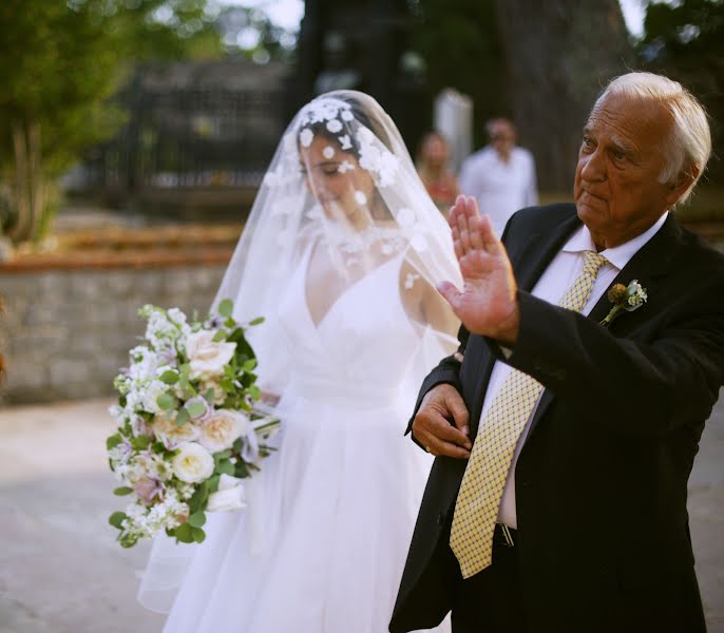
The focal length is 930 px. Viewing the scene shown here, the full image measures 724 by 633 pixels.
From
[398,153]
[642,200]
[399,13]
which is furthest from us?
[399,13]

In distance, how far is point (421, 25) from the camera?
19.5 m

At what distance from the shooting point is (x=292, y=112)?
44.2 feet

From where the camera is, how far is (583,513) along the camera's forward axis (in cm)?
209

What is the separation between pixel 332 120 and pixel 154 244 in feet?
19.8

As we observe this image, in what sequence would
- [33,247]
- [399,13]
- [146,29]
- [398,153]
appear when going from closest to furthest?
[398,153], [33,247], [399,13], [146,29]

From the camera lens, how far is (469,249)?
1.81m

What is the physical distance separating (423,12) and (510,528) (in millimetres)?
19178

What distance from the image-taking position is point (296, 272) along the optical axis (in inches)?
139

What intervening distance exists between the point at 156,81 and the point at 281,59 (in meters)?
11.9

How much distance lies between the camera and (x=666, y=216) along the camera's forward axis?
2.18 meters

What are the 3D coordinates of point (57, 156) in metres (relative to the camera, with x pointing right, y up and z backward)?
(-3.00, 1.58, -9.19)

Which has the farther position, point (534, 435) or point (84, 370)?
point (84, 370)

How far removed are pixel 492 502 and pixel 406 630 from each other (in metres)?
0.45

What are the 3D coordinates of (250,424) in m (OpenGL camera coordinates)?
(-0.38, -0.37, -3.20)

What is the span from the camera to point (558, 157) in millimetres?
11469

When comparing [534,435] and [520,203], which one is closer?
[534,435]

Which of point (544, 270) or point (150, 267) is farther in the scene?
point (150, 267)

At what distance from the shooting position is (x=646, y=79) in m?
2.08

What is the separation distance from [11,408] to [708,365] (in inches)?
256

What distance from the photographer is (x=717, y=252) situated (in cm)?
209

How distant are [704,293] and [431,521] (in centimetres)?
89

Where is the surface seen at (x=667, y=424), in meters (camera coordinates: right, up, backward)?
(0.60, -0.21, -1.83)
